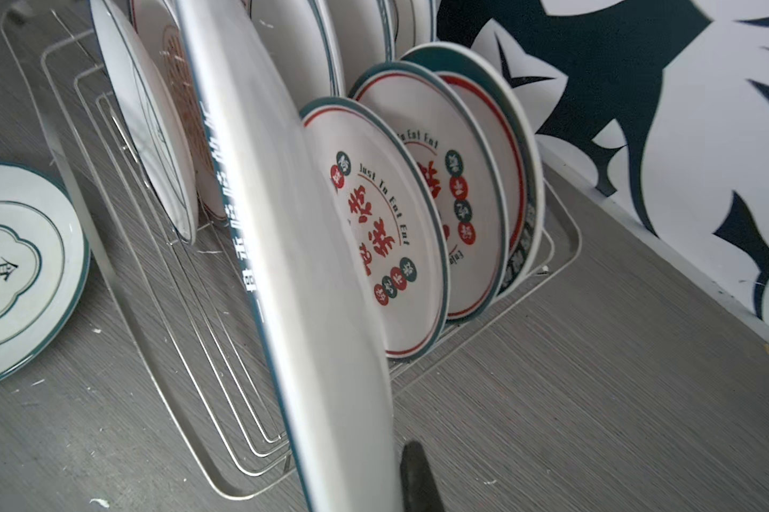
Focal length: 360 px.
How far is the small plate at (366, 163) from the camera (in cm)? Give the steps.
Real size ≈ 16.8 cm
Edges: (344, 98), (433, 343)
Size in the image = √((433 - 344)² + (343 - 98)²) = 261 px
Distance from the camera = focal length × real size / size in the image = 360 × 16.8 / 261 = 23.2 cm
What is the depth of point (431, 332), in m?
0.250
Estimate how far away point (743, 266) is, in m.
0.407
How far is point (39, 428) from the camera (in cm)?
30.9
